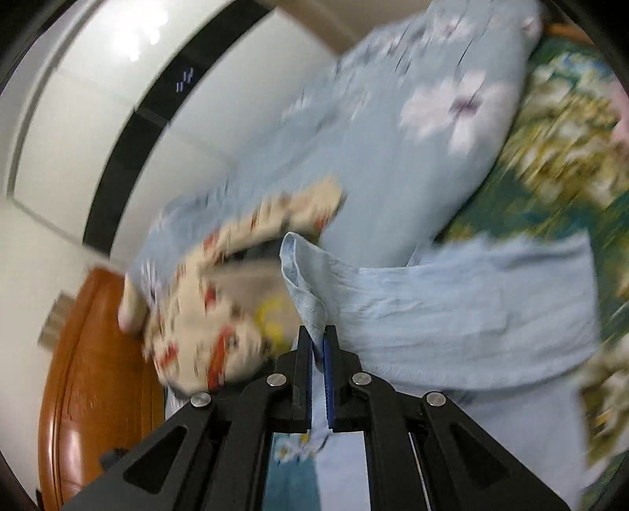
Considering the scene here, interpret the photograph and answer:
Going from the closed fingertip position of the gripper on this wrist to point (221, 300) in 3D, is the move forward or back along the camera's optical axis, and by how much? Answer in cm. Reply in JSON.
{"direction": "forward", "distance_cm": 18.9}

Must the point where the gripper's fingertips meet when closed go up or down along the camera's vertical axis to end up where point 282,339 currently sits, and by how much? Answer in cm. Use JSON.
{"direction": "down", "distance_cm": 5.0}

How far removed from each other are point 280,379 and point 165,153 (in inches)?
63.25

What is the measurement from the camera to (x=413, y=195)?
278 mm

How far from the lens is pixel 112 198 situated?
1.168m

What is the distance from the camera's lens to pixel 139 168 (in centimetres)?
114.6

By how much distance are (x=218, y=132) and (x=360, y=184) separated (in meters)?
1.270

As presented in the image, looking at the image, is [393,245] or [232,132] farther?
[232,132]

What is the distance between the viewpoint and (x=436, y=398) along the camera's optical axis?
61 mm

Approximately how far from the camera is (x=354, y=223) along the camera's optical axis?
0.348m

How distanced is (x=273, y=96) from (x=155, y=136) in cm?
77.0

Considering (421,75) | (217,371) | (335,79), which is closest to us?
(217,371)

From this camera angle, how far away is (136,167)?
113.3 centimetres

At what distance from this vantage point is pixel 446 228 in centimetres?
27.4

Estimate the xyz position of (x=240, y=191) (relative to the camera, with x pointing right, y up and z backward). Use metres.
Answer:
(-0.301, 0.324, -0.920)

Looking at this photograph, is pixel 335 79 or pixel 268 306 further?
pixel 335 79

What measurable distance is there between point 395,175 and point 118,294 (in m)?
1.493

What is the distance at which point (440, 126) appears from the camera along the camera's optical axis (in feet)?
0.884

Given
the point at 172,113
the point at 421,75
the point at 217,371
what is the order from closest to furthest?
the point at 217,371 → the point at 421,75 → the point at 172,113

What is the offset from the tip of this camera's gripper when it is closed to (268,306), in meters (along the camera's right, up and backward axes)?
(-0.060, -0.010, -0.181)

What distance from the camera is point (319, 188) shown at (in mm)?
434

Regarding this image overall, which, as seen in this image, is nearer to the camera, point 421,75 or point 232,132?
point 421,75

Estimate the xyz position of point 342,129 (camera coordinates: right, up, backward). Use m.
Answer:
(0.070, 0.348, -0.520)

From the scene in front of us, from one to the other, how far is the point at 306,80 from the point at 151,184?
1.183 m

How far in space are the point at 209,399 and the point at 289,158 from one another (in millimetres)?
735

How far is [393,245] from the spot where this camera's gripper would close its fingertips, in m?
0.191

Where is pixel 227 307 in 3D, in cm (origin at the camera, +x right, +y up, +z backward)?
(-11.8, -5.0, -31.4)
